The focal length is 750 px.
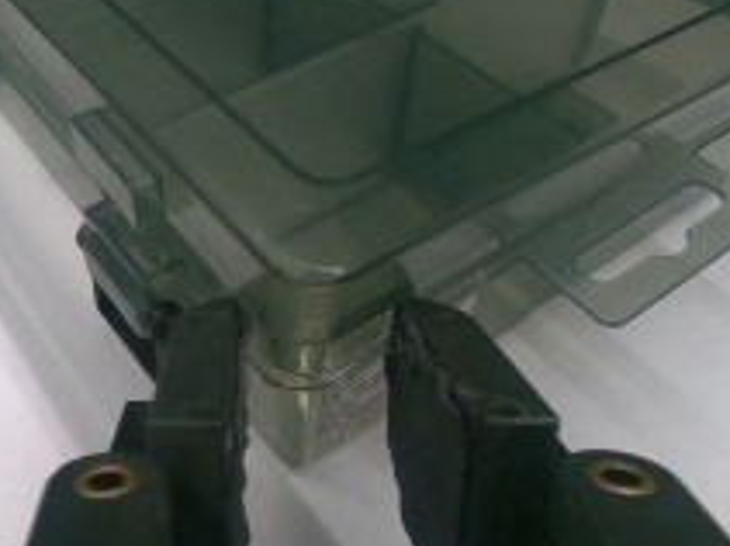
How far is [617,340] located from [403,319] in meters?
0.08

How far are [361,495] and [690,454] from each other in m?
0.06

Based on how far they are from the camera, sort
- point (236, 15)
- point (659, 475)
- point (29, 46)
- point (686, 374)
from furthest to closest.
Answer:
point (236, 15) > point (686, 374) > point (29, 46) > point (659, 475)

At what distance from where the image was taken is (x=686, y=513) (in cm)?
6.8

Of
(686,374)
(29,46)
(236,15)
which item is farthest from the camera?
(236,15)

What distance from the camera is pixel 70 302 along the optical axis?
0.491 feet

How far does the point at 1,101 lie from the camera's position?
0.576 feet

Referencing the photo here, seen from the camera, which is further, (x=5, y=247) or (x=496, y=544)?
(x=5, y=247)

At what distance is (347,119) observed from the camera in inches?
4.75

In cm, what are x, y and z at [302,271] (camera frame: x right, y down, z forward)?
(-0.7, 0.0, 8.2)

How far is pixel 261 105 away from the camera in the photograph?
0.11 meters

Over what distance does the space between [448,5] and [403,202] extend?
57 millimetres

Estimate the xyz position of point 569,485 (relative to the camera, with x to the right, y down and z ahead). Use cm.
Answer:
(1.8, 1.9, 7.1)

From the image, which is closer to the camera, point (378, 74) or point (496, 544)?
point (496, 544)

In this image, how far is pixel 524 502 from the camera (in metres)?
0.07

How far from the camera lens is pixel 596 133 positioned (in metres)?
0.12

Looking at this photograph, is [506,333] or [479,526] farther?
[506,333]

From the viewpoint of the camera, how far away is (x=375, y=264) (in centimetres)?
8.4

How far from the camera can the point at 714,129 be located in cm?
14.3

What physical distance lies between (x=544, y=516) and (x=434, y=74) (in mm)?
85

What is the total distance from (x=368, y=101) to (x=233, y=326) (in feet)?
0.17

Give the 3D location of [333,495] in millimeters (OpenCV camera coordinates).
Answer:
(-6, 39, 129)

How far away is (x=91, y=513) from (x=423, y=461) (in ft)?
0.13
